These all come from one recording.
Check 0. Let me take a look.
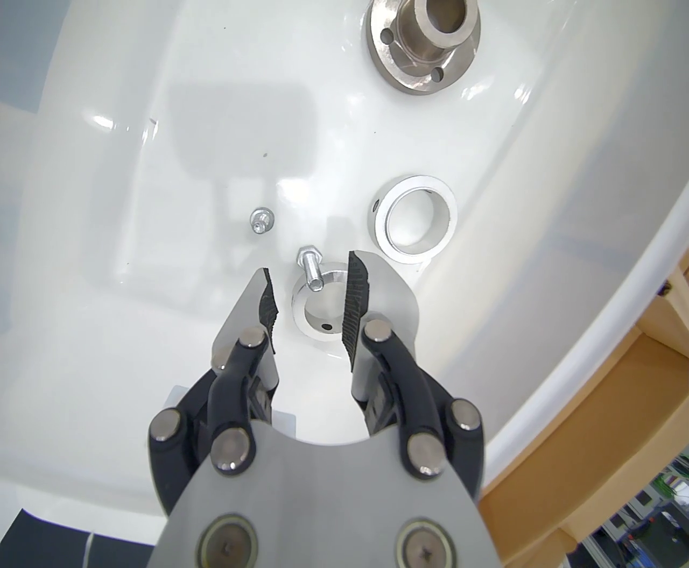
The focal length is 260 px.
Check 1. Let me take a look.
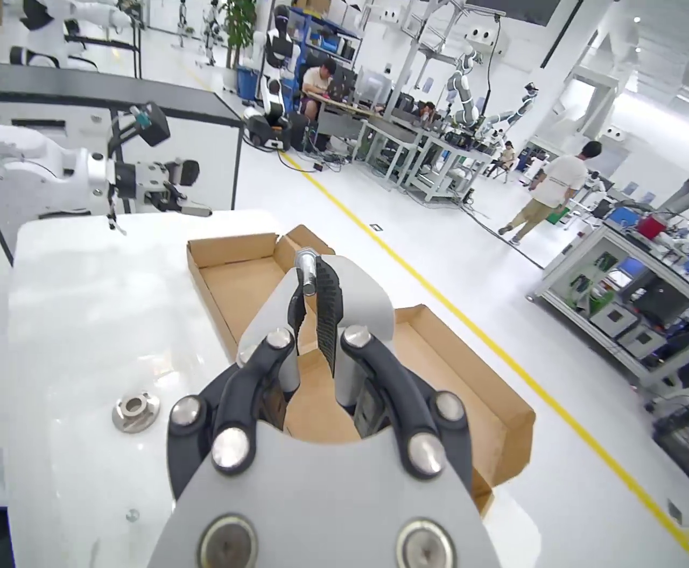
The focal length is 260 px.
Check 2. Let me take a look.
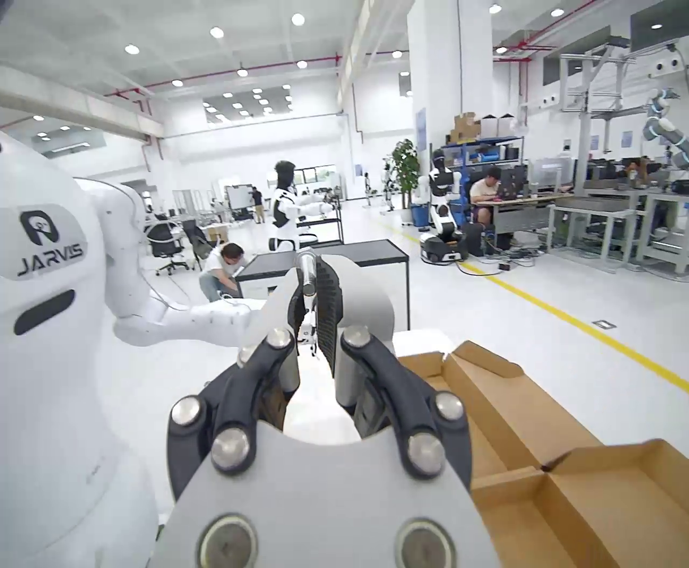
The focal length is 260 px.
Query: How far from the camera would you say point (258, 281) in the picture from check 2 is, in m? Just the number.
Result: 1.082
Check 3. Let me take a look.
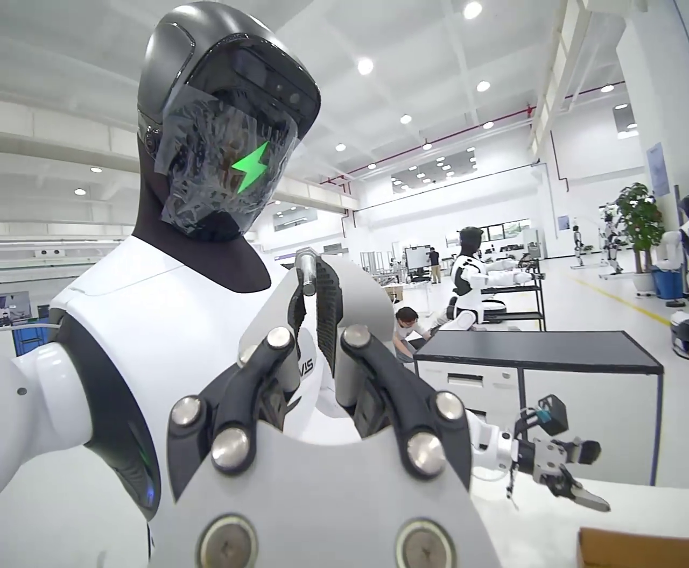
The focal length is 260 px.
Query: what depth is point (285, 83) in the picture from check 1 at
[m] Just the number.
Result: 3.260
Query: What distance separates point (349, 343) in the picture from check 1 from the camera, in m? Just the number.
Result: 0.085
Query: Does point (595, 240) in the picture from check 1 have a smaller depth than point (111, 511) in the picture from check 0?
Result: no
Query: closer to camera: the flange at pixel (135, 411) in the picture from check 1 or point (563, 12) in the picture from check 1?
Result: flange at pixel (135, 411) in the picture from check 1
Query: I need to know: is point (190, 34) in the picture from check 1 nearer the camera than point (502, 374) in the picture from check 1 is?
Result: no
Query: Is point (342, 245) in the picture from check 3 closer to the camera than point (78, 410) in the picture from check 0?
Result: no
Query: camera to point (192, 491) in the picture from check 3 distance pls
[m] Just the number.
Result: 0.050
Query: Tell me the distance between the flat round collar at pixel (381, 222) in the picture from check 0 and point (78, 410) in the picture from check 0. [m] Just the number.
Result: 0.246
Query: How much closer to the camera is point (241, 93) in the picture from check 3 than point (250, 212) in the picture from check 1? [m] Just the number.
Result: 0.563
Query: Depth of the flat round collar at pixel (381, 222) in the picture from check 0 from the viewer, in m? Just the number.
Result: 0.144
